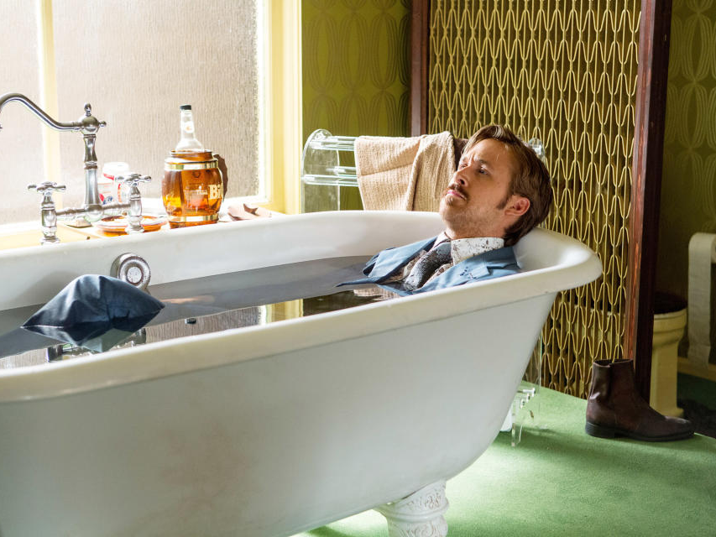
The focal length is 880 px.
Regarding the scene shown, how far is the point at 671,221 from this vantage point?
3262 mm

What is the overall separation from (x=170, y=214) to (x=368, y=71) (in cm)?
127

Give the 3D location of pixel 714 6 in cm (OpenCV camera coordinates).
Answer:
(122, -89, 299)

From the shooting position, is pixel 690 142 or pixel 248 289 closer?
pixel 248 289

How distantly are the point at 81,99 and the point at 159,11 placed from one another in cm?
41

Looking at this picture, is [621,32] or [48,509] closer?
[48,509]

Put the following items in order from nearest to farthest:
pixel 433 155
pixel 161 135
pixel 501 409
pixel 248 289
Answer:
1. pixel 501 409
2. pixel 248 289
3. pixel 433 155
4. pixel 161 135

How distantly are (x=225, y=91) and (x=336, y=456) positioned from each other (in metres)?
2.02

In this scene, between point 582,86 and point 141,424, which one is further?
point 582,86

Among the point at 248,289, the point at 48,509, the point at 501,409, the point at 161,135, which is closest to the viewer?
the point at 48,509

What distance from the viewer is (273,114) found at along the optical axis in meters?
3.32

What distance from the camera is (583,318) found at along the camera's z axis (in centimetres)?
280

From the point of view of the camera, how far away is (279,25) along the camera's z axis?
10.7 feet

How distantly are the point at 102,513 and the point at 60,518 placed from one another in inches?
2.4

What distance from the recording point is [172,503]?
132cm

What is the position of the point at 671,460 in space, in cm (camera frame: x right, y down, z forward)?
(83, 51, 233)

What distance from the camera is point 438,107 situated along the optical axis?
3.28 m

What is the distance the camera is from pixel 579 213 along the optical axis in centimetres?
279

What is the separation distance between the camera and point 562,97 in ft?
9.18

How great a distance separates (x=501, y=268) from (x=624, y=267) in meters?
0.83

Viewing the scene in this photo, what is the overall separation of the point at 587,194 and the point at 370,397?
1519mm

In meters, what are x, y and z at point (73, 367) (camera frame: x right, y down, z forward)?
(-0.35, 0.12, 1.09)

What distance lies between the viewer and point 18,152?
108 inches
